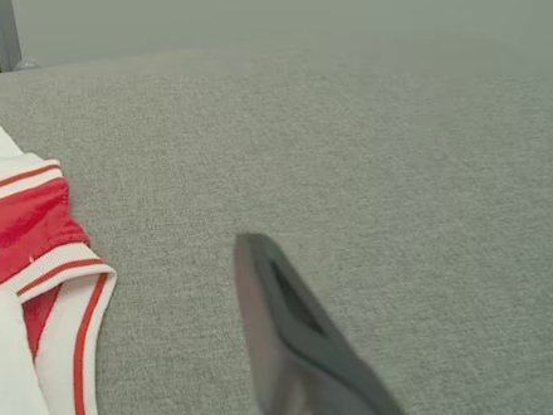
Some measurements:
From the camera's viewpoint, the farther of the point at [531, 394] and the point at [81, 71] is the point at [81, 71].
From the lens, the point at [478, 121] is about 0.40 m away.
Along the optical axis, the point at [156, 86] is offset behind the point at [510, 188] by 0.08 m.
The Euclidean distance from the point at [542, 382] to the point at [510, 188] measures 0.12 m.
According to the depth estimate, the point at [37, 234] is 0.26 m from the camera.
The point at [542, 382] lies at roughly 0.25 m from the camera.
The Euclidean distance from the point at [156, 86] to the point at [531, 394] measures 0.28 m.
